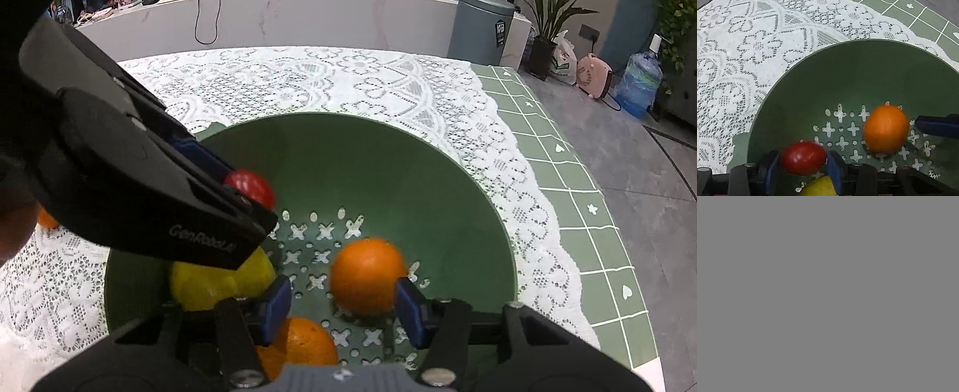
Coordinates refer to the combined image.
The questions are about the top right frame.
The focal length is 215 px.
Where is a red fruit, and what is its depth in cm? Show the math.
Location: (803, 157)
Endpoints: (804, 141), (804, 176)
Size in pixels = 176 - 141 = 35 px
Real size ~ 2.5 cm
Distance = focal length * real size / size in pixels = 215 * 2.5 / 35 = 15.4 cm
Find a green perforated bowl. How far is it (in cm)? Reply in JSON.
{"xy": [859, 68], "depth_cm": 19.4}
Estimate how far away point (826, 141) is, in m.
0.218
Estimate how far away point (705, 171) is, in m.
0.097
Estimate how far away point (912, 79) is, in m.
0.187
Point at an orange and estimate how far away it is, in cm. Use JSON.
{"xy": [887, 128], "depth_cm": 17.3}
